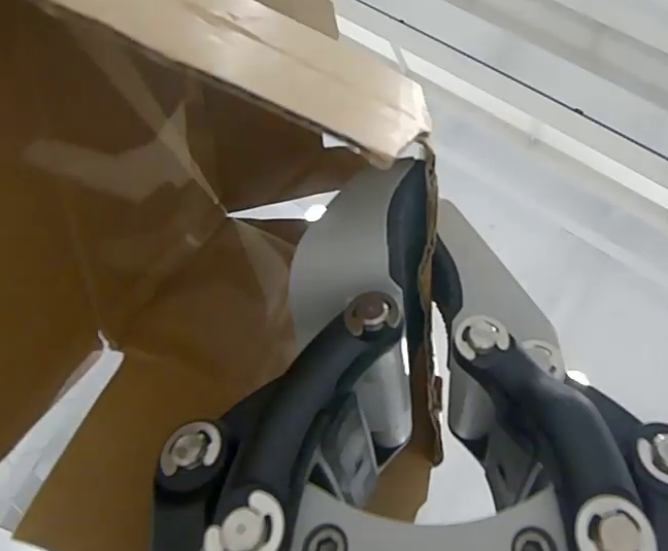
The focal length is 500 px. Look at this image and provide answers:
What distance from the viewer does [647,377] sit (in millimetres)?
6708

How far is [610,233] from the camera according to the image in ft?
22.03

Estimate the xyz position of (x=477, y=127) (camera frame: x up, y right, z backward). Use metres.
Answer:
(2.295, 2.210, -7.268)

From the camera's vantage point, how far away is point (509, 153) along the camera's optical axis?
23.567 ft

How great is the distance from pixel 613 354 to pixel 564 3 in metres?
5.00

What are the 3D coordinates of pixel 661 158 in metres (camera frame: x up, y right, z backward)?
(1.237, 3.527, -4.703)

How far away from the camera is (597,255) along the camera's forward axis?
688.2cm

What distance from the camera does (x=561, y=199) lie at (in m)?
6.96

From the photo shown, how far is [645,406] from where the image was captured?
22.194ft

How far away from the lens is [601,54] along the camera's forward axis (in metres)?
5.41

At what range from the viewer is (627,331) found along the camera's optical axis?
6.79m

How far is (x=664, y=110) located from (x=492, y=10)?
8.639 ft

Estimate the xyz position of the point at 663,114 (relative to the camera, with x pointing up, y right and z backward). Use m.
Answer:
(2.015, 4.177, -5.457)

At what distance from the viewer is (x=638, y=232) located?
6.53 meters
